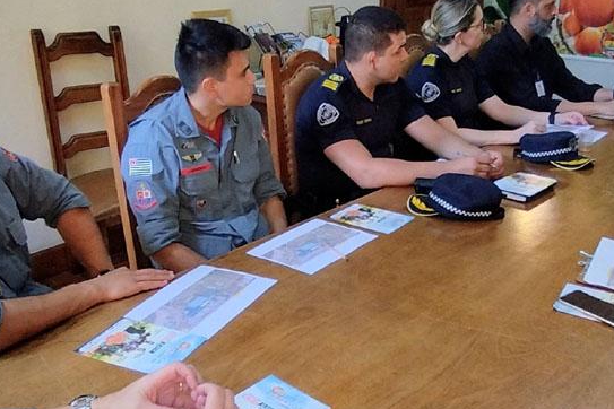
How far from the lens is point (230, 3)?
3.30 meters

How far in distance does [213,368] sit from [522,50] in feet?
8.33

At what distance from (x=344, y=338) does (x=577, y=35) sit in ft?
13.6

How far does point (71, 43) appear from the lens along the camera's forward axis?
9.12 ft

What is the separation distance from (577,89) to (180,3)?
205 centimetres

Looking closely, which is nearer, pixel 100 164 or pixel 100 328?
pixel 100 328

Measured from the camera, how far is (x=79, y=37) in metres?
2.79

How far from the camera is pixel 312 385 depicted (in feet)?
3.30

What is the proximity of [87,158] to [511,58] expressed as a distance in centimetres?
207

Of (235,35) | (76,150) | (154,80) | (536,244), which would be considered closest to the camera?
(536,244)

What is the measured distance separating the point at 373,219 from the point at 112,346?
0.77m

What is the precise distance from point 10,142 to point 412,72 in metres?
1.69

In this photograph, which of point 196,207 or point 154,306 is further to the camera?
point 196,207

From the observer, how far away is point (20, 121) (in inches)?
109

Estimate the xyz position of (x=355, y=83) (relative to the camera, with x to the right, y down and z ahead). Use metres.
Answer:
(0.17, -0.42, 2.23)

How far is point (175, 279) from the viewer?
4.48 ft

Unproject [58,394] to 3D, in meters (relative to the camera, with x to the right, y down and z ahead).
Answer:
(-0.38, 0.30, 1.01)

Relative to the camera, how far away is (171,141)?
5.84 ft

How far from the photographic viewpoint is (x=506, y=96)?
122 inches

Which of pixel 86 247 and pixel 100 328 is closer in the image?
pixel 100 328

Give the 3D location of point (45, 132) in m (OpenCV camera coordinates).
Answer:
(-1.12, -0.31, 2.85)

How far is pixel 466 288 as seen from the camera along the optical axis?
1.29 m

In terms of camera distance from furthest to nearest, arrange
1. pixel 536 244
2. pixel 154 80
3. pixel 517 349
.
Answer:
pixel 154 80
pixel 536 244
pixel 517 349
